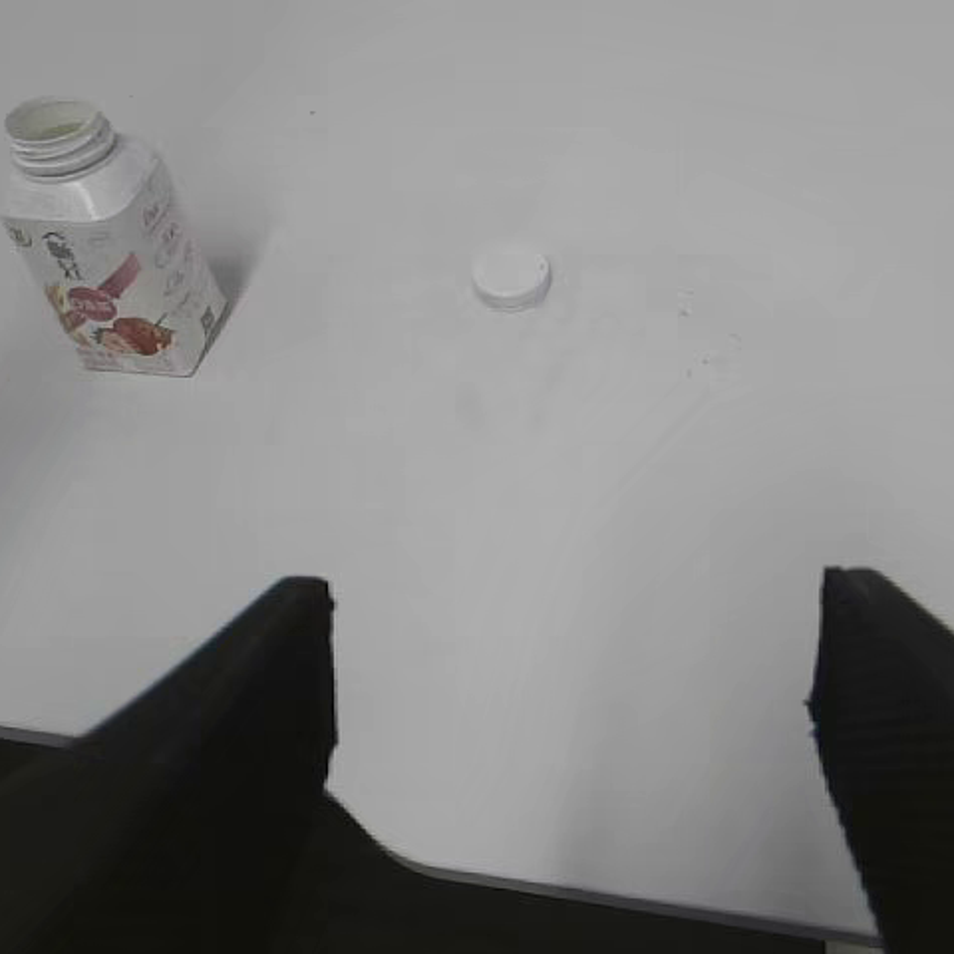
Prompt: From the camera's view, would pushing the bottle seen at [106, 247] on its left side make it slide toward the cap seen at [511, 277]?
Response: Yes.

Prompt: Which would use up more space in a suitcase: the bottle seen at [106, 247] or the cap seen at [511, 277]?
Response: The bottle.

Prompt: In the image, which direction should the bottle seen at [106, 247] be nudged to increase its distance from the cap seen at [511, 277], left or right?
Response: Left.

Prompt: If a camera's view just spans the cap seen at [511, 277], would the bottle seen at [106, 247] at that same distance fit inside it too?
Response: No.

